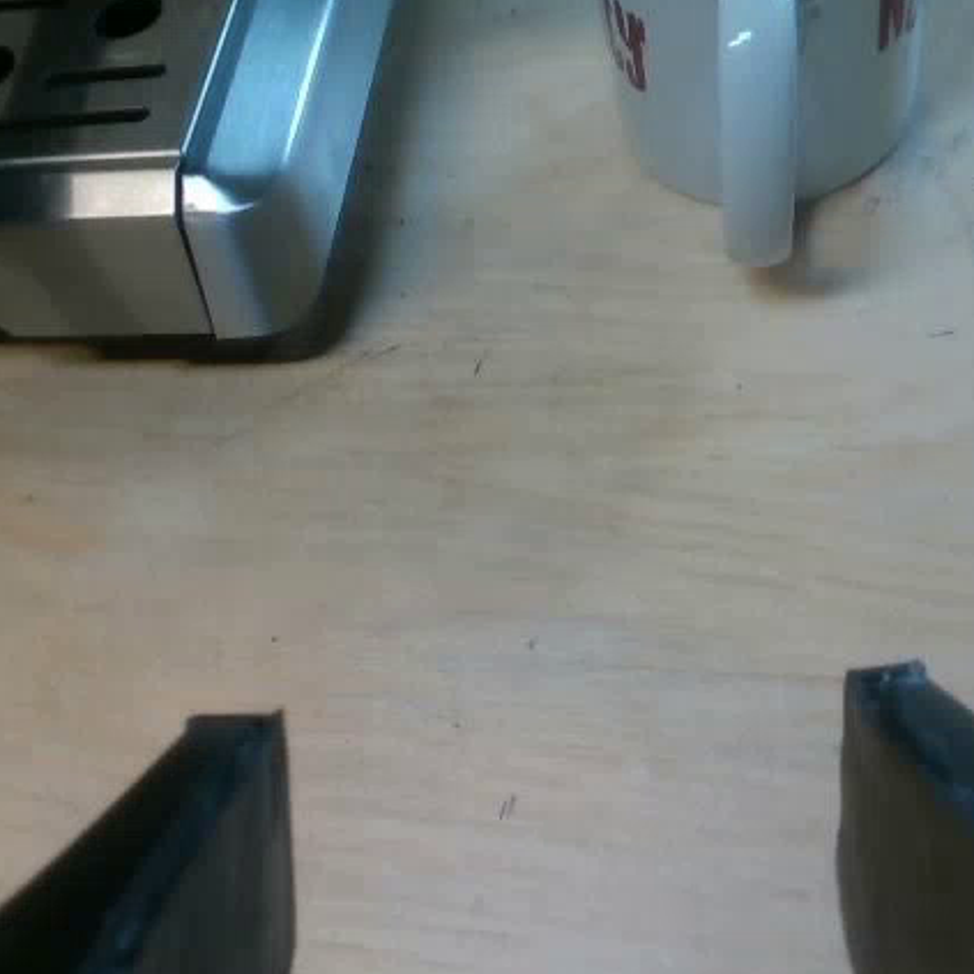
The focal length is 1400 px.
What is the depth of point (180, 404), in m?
0.370
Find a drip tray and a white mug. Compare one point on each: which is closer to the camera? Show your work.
Drip tray: at (74, 118), depth ≈ 35.2 cm
White mug: at (758, 14), depth ≈ 29.3 cm
Comparison: 29.3 < 35.2
Answer: white mug
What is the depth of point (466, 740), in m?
0.303
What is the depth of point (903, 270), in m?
0.353
